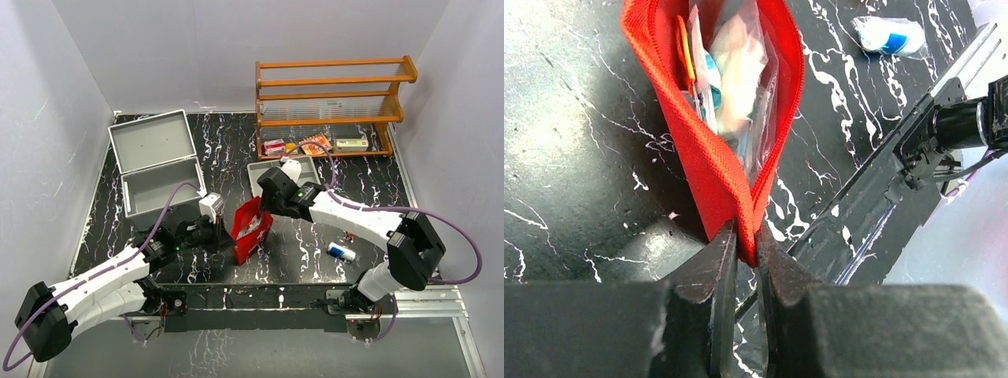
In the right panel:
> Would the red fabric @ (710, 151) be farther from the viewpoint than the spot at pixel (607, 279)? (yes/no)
No.
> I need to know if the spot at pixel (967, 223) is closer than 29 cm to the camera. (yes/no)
No.
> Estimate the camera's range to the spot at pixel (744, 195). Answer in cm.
13
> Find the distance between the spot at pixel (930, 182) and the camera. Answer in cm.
41
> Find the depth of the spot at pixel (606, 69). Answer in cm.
21
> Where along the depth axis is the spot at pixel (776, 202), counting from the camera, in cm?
28
